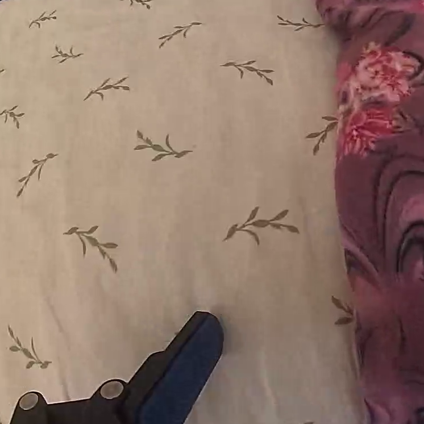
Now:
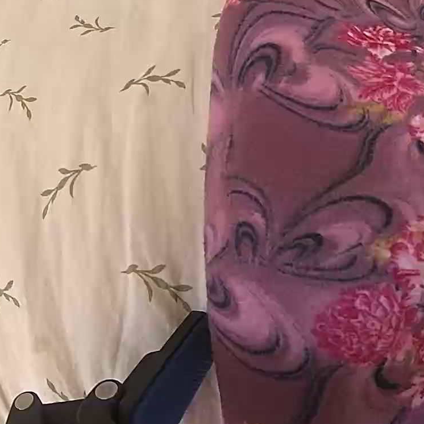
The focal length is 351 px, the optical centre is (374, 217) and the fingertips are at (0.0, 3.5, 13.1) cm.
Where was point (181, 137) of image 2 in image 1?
[307, 291]
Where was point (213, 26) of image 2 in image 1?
[313, 154]
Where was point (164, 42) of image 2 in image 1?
[259, 171]
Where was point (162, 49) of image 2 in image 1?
[259, 181]
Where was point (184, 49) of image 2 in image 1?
[286, 183]
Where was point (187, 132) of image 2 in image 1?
[313, 284]
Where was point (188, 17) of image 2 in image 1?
[278, 136]
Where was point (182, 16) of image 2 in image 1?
[269, 134]
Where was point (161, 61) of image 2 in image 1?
[263, 199]
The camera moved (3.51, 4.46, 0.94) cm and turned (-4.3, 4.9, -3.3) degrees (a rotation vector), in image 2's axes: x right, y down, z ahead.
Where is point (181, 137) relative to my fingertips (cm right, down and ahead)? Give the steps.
Same point in image 1: (307, 291)
Lens distortion: too large to triangulate
Depth by eye ≈ 11.1 cm
Right of the camera ≈ -7.0 cm
Down from the camera ≈ -2.9 cm
From the fingertips = (right, down, depth) - fingertips = (-7.0, -2.9, 11.1) - (0.0, 3.5, 13.1) = (-7.0, -6.4, -2.0) cm
Between the fingers? no
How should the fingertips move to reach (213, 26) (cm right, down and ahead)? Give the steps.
Same point in image 1: (313, 154)
Lens distortion: too large to triangulate
Depth by eye ≈ 12.9 cm
Right of the camera ≈ -7.2 cm
Down from the camera ≈ -8.6 cm
From the fingertips = (right, down, depth) - fingertips = (-7.2, -8.6, 12.9) - (0.0, 3.5, 13.1) = (-7.2, -12.1, -0.2) cm
Between the fingers? no
